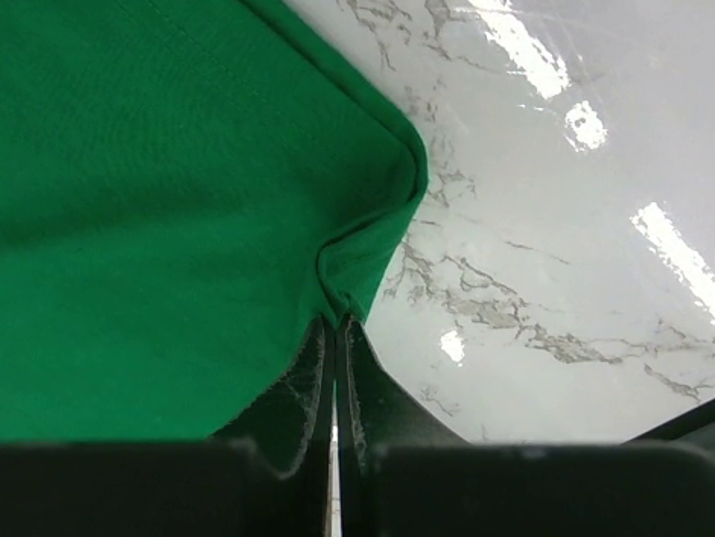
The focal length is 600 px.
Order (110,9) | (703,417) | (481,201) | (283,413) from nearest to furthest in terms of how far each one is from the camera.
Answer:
1. (283,413)
2. (110,9)
3. (481,201)
4. (703,417)

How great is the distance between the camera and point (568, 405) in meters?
0.22

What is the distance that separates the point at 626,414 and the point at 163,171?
7.12 inches

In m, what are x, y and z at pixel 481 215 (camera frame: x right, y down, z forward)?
(0.035, -0.015, 0.171)

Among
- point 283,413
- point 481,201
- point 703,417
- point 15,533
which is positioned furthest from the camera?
point 703,417

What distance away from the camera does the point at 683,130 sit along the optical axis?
0.16 meters

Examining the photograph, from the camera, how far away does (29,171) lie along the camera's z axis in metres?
0.16

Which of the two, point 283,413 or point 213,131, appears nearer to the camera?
point 283,413

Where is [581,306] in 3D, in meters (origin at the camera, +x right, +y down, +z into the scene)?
(0.071, 0.012, 0.191)

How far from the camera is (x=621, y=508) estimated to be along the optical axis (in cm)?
3.3

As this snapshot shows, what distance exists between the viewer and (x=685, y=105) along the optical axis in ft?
0.50

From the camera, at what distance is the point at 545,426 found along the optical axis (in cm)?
22.3

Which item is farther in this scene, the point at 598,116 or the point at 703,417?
the point at 703,417

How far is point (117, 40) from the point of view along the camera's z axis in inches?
5.56

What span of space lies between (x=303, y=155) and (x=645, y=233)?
0.336 ft

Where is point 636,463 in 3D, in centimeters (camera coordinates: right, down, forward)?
(1.6, 1.1, 3.4)

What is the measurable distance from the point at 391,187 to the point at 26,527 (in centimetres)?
14.1

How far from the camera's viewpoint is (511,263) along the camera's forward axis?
0.18 metres

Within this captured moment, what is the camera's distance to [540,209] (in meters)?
0.17

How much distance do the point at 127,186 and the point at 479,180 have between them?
98mm

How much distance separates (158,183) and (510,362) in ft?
0.42

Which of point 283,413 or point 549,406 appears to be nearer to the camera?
point 283,413

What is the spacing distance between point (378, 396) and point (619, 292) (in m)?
0.12
